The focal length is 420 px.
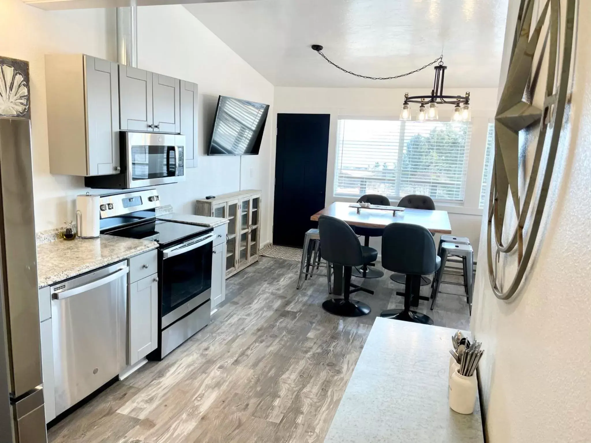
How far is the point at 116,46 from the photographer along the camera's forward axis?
10.4 ft

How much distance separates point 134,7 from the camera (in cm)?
319

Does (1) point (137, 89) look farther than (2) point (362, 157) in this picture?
No

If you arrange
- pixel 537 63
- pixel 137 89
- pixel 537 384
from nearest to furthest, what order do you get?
1. pixel 537 384
2. pixel 537 63
3. pixel 137 89

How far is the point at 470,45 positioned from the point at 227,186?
10.1 feet

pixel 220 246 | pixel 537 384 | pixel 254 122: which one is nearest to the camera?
pixel 537 384

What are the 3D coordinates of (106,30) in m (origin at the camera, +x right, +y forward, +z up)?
(-1.39, 3.09, 1.40)

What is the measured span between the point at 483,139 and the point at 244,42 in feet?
10.7

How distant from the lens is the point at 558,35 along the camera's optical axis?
78 centimetres

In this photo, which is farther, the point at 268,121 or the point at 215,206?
the point at 268,121

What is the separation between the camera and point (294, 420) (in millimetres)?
2496

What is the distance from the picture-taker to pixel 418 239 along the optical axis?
350cm

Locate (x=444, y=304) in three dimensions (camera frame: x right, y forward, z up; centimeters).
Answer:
(163, 457, -90)

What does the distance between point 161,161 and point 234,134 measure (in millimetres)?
1688

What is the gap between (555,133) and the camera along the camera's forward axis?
0.72 m

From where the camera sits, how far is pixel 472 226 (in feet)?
18.8

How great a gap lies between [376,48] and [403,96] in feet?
4.83

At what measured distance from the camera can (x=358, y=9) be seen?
11.7 feet

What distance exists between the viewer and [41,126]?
2672 mm

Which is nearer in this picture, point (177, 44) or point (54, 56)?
point (54, 56)

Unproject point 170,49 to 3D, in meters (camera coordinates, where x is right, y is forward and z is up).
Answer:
(-1.14, 3.85, 1.57)

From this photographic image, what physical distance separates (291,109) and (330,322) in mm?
3516

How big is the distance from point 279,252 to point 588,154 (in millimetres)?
5682
